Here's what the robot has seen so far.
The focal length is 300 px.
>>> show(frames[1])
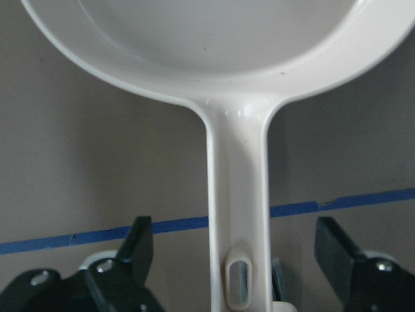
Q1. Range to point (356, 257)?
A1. About 10.6 cm

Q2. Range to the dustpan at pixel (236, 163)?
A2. About 15.6 cm

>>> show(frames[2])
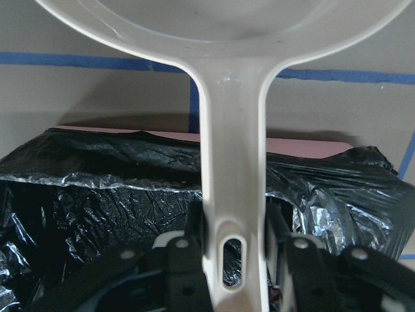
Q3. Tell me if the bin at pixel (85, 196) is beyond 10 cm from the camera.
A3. Yep

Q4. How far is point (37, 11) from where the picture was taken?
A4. About 22.8 cm

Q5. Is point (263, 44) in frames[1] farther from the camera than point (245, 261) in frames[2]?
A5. Yep

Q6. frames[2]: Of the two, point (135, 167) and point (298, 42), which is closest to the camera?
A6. Point (298, 42)

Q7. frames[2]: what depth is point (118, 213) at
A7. About 30.0 cm

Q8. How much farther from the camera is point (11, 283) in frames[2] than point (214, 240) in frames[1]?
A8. 9.8 cm

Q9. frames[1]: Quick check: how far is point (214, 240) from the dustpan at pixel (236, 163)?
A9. About 4.0 cm

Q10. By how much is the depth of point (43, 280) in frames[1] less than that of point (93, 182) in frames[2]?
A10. 9.3 cm

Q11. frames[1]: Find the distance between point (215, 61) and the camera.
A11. About 20.2 cm

